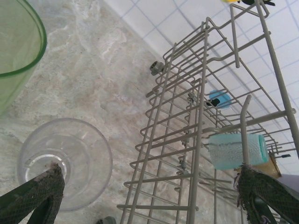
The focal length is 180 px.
Input: In the wrist view, how should the gripper be shifted to sit in line with the light green cup near (16, 46)? In mm, please.
Output: Needs 114 mm left and 52 mm up to point at the light green cup near (16, 46).
Input: Moving forward 60 mm along where it's aimed, does the hand stay short of the light green cup near (16, 46)? Write 1 for yes and 0 for no.
Output: 1
